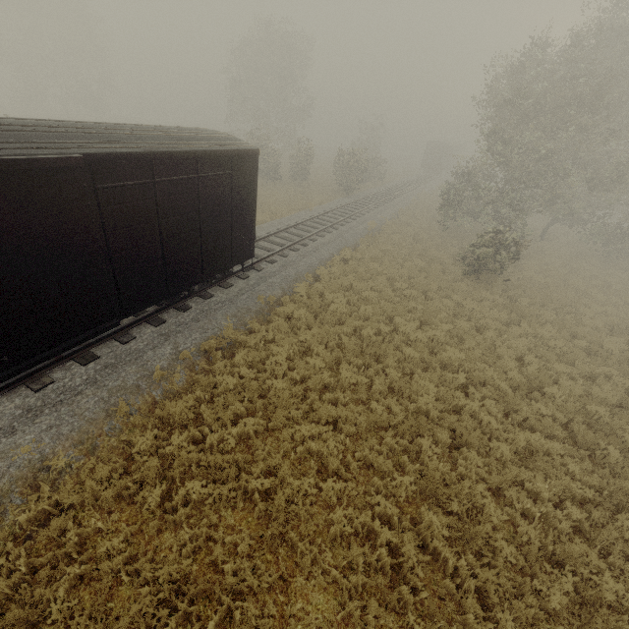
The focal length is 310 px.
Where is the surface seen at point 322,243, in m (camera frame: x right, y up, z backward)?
(0.47, 4.00, -17.66)

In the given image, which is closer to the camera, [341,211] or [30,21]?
[341,211]

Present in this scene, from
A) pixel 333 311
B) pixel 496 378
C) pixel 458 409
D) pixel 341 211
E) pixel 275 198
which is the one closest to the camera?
pixel 458 409

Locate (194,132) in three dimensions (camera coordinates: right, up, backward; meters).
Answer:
(-3.44, 5.21, -8.99)

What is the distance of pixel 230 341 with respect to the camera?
32.6 feet

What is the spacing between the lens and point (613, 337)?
13.4 m

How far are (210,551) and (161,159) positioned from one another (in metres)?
7.91

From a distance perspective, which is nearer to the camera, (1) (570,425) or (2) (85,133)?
(2) (85,133)

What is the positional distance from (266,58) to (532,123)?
103ft

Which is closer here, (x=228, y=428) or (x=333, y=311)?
(x=228, y=428)

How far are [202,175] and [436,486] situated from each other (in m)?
9.31

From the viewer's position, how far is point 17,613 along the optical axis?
13.6 ft

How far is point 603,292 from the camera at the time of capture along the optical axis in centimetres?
1833

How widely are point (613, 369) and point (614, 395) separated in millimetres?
1598

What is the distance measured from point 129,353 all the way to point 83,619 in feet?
17.6

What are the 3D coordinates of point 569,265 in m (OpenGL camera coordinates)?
(17.88, 3.41, -22.05)

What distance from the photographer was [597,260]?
77.8 feet

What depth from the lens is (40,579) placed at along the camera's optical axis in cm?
491

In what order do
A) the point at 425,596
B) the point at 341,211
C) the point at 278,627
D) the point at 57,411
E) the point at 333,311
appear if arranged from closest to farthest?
the point at 278,627
the point at 425,596
the point at 57,411
the point at 333,311
the point at 341,211

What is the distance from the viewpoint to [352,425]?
8.01 meters

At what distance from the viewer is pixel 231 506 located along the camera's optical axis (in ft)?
20.3

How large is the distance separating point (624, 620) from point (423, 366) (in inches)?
245
